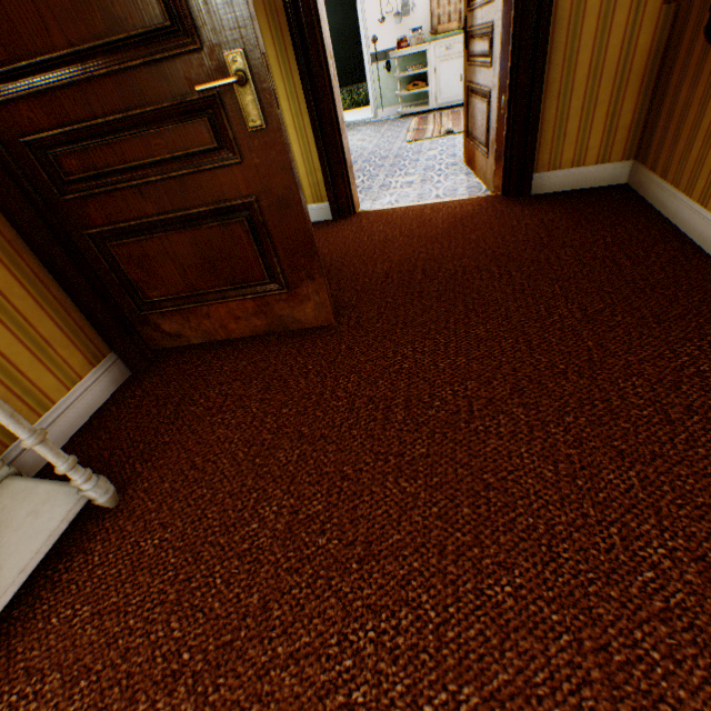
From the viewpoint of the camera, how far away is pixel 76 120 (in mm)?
1397

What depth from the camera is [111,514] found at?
1306 mm

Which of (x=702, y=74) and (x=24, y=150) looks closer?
(x=24, y=150)

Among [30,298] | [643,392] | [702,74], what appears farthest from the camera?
[702,74]

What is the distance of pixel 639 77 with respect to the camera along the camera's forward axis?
2305mm

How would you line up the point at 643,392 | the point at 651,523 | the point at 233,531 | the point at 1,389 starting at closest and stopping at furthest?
1. the point at 651,523
2. the point at 233,531
3. the point at 643,392
4. the point at 1,389

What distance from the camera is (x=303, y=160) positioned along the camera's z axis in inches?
120

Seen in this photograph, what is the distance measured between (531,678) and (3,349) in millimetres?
2061

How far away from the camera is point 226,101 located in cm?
134

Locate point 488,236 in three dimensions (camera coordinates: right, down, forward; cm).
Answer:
(92, -83, 246)

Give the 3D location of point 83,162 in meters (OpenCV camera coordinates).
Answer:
(-1.14, -0.81, 1.49)

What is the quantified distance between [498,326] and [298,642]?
145 centimetres

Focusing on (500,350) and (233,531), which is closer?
(233,531)

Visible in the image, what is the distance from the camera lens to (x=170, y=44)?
1247mm

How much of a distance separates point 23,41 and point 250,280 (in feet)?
3.64

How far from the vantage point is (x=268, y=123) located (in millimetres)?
1386

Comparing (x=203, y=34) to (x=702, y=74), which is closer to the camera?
(x=203, y=34)

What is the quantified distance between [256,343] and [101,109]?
1.16 metres

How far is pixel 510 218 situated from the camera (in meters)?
2.61

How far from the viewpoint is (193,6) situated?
3.86 ft

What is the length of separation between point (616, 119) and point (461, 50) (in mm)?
5429

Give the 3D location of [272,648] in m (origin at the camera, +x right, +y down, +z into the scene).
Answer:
(-0.21, 0.75, 0.91)

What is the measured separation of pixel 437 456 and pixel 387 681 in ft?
2.02
